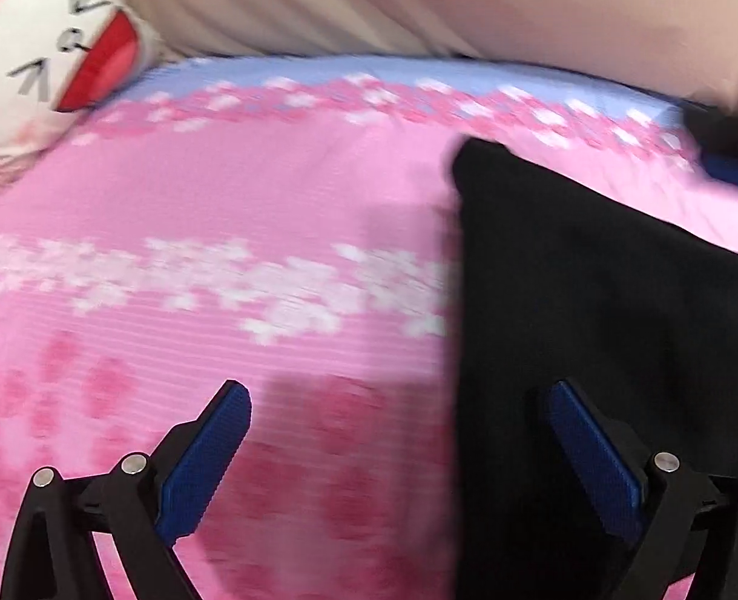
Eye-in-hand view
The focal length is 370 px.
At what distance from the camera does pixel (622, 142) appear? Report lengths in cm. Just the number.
33.2
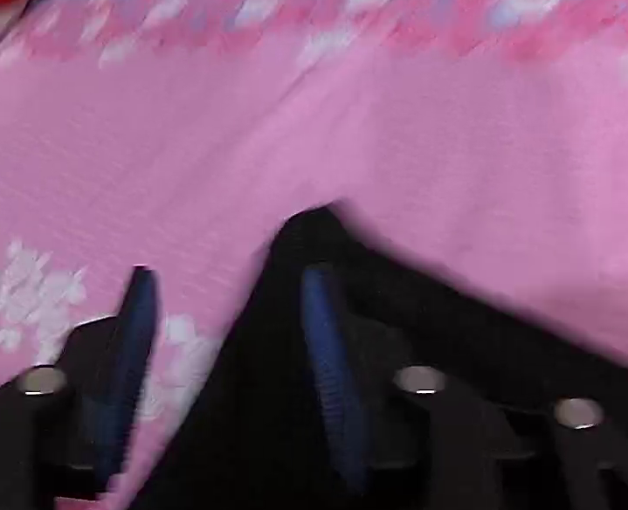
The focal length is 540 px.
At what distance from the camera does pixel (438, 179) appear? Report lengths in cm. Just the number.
21.6
